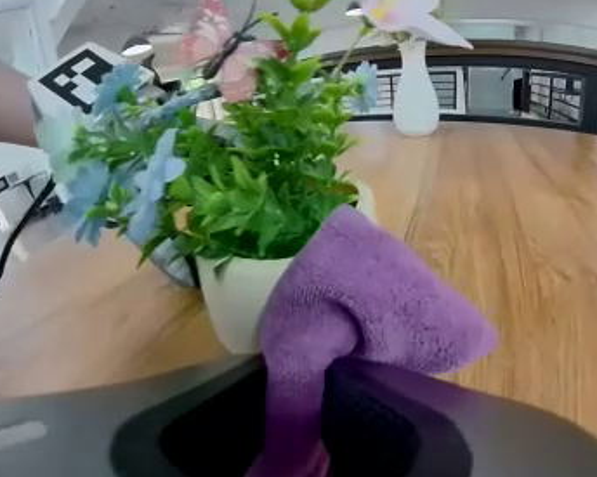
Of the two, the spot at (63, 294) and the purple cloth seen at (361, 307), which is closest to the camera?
That's the purple cloth seen at (361, 307).

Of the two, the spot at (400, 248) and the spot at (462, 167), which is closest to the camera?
That's the spot at (400, 248).

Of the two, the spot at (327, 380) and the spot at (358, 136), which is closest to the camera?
That's the spot at (327, 380).

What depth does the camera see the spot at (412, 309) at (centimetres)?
It's roughly 9.3 centimeters from the lens.

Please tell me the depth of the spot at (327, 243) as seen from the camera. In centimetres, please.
I'd say 9.8 centimeters.

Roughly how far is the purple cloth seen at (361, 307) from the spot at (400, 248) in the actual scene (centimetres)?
Straight line: 2.7 centimeters.

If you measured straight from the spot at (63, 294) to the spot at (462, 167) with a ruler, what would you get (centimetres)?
Best guess: 55.8 centimeters.

